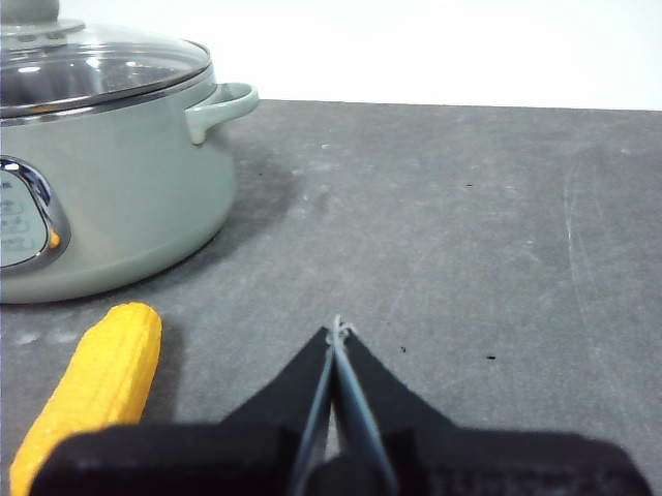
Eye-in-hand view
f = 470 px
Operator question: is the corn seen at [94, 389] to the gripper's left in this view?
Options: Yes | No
Yes
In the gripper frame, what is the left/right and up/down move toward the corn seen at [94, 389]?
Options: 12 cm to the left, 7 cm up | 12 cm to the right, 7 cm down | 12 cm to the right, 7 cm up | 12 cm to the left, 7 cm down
12 cm to the left, 7 cm down
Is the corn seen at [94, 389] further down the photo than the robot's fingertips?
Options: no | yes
yes
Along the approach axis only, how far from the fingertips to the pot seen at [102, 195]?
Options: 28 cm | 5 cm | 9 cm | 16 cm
16 cm
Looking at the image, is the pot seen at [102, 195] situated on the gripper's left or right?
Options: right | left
left
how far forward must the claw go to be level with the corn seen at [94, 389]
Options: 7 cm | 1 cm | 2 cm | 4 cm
7 cm
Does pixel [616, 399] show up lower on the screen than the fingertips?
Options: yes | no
yes
